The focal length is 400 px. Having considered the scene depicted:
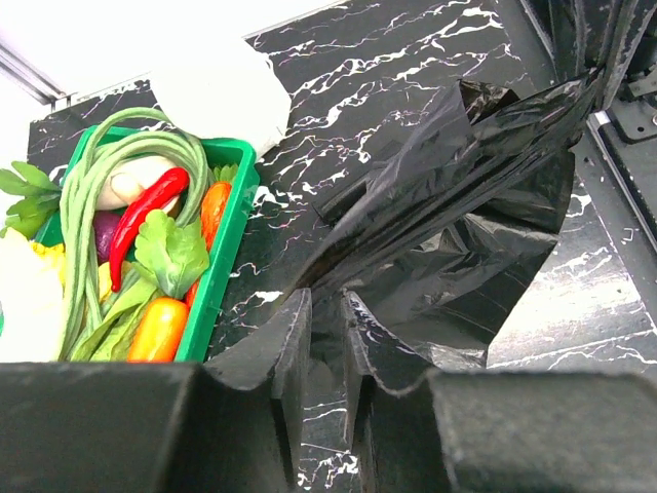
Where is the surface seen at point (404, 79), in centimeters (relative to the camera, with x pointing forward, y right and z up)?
(50.2, 9.4, 21.5)

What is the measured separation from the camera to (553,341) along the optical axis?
0.378m

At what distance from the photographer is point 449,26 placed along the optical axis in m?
0.512

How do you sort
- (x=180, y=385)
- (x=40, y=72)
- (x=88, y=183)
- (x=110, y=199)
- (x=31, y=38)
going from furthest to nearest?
(x=40, y=72) → (x=31, y=38) → (x=110, y=199) → (x=88, y=183) → (x=180, y=385)

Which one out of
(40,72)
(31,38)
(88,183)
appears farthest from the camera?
(40,72)

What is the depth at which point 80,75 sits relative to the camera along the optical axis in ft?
2.171

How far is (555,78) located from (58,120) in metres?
0.709

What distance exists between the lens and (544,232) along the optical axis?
228mm

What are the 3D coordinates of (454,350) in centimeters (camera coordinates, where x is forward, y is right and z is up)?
(39.2, 12.2, -9.9)

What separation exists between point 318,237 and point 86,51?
0.506 meters

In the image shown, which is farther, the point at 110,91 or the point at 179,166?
the point at 110,91

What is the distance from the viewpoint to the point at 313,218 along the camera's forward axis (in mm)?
472

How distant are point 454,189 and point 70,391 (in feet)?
0.386

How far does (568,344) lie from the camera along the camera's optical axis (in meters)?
0.375

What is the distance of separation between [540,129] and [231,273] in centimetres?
39.9

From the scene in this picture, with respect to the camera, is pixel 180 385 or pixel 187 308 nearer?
pixel 180 385

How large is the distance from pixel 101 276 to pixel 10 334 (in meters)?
0.103

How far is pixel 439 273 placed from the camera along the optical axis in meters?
0.238

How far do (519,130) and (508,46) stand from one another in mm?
450

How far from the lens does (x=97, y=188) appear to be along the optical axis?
0.429m

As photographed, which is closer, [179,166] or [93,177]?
[93,177]

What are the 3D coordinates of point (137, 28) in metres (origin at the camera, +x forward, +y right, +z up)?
(0.612, -0.298, 0.343)

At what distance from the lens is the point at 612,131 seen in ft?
1.390
